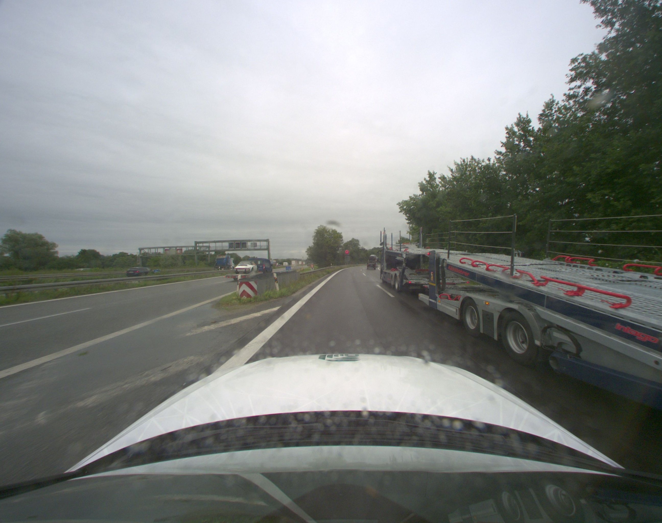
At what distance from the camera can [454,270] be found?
597 cm

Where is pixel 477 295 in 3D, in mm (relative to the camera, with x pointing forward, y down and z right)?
(5931, 837, 3398)

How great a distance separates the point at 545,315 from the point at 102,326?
30.8 ft

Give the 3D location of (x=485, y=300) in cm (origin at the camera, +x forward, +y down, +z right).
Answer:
(449, 73, 272)

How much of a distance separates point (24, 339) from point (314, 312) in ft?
21.3

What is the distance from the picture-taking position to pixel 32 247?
78.4 m

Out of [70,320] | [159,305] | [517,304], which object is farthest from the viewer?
[159,305]

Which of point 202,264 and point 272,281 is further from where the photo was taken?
point 202,264

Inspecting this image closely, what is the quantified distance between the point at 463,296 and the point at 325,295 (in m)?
6.86

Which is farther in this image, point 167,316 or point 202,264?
point 202,264

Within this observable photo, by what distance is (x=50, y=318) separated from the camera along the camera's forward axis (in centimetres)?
763

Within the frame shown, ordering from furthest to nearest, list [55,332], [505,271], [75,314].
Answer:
[75,314] > [55,332] > [505,271]

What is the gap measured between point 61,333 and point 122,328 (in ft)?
3.85

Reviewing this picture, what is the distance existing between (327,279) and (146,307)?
13991mm

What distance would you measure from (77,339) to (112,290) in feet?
44.1

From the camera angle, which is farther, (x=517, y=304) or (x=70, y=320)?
(x=70, y=320)

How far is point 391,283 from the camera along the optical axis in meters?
13.9

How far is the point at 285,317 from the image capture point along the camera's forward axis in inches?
274

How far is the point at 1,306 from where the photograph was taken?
33.1ft

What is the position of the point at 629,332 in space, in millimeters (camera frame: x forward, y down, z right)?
(2282, 661, 2709)

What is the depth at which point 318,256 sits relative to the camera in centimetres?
5751

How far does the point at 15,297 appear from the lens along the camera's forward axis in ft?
35.9

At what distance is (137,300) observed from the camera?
1136 cm
